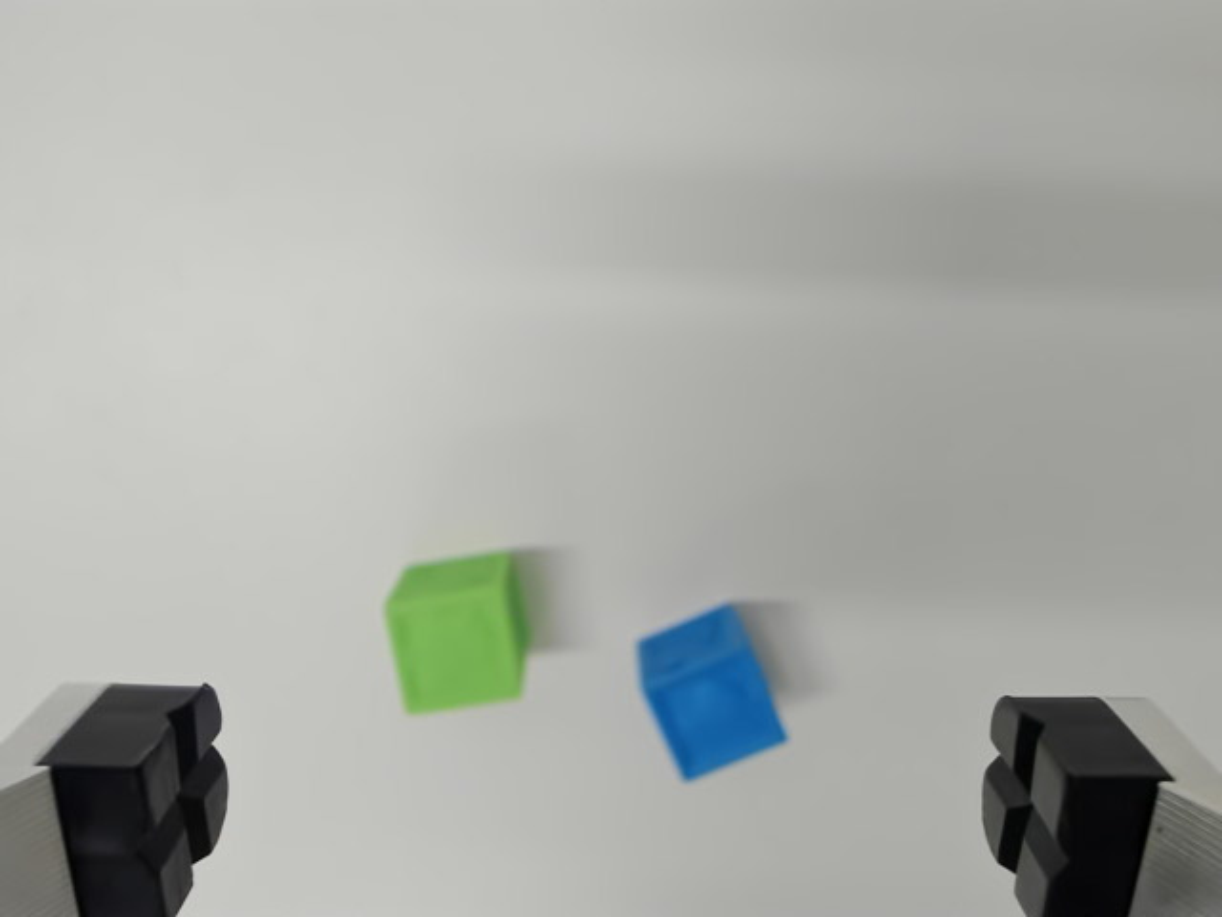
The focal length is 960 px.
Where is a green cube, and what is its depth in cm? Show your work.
Location: (461, 629)
Opposite edges: (447, 559), (471, 706)
Span in the image = √((471 - 447)² + (706 - 559)²) = 149 px
Real span ≈ 7.2 cm
Depth = focal length × real span / span in the image = 960 × 7.2 / 149 = 46.4 cm
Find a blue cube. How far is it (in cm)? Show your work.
Location: (709, 688)
Opposite edges: (679, 624), (737, 762)
Span in the image = √((737 - 679)² + (762 - 624)²) = 150 px
Real span ≈ 7.1 cm
Depth = focal length × real span / span in the image = 960 × 7.1 / 150 = 45.4 cm
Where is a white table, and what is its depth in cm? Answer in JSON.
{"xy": [611, 247], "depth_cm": 45.0}
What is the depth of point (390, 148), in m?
0.436
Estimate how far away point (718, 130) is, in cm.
44.0
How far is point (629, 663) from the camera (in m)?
0.497
